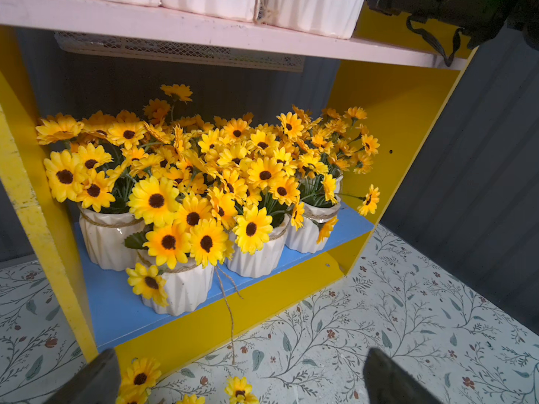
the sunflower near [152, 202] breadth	36 mm.
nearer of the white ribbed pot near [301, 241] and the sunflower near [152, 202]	The sunflower.
